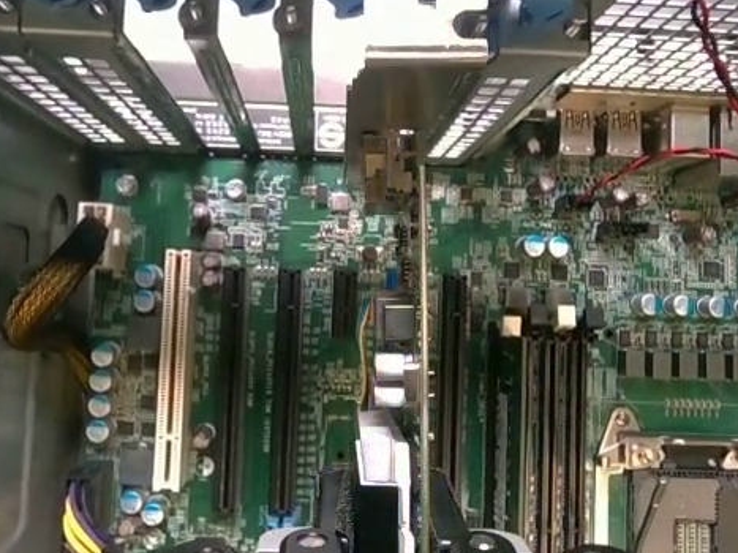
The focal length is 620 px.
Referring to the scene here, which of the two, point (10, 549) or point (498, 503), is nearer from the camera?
point (10, 549)

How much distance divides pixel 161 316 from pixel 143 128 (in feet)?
0.217

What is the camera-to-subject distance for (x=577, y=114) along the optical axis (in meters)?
0.233

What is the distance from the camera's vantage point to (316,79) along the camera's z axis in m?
0.161

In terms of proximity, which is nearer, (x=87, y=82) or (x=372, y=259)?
(x=87, y=82)

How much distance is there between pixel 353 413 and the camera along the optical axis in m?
0.238

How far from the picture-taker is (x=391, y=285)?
0.241 meters

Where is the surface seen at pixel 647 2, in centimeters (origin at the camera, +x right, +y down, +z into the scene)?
(6.9, -6.8, 15.4)

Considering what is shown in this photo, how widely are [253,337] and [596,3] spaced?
158 millimetres

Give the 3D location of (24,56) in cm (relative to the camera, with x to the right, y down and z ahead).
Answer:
(-8.1, -5.2, 13.9)

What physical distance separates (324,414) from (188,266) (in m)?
0.076

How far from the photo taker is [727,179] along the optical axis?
0.231 meters

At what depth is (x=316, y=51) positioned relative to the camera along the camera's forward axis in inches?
5.60

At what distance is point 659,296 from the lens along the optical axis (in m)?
0.249

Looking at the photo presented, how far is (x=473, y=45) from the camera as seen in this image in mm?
129

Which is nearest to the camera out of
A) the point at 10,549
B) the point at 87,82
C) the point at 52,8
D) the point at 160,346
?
the point at 52,8

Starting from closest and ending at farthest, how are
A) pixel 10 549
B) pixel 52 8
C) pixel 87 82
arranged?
pixel 52 8
pixel 87 82
pixel 10 549

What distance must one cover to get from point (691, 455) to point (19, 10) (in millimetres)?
263

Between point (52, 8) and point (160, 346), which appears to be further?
point (160, 346)

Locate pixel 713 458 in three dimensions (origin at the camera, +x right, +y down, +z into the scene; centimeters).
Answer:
(13.2, 7.0, 24.7)

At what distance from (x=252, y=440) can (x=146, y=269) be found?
0.247ft

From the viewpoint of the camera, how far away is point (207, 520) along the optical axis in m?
0.231

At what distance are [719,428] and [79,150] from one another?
0.874 feet
